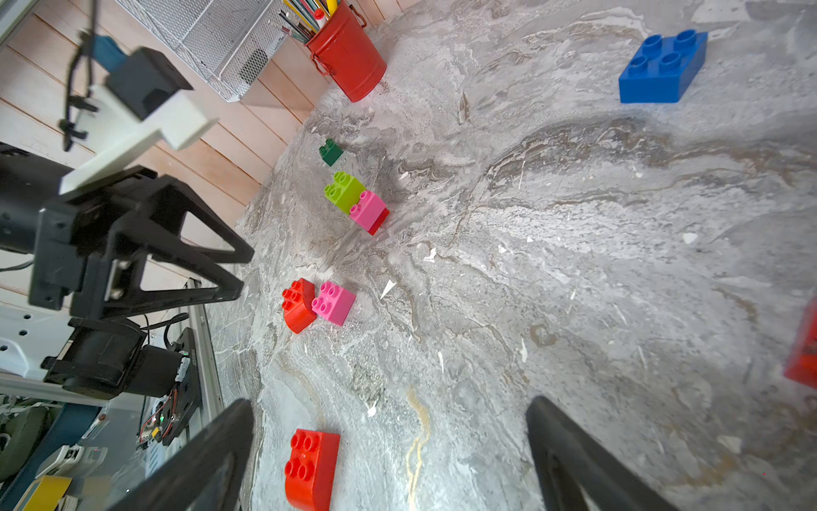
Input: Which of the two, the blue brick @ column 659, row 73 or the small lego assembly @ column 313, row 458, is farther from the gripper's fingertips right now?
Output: blue brick
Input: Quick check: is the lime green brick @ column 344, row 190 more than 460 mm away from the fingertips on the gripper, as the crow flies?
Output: no
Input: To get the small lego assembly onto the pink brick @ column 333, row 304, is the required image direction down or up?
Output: up
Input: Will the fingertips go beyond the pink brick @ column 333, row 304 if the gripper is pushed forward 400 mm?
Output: yes
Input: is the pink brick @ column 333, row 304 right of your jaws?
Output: no
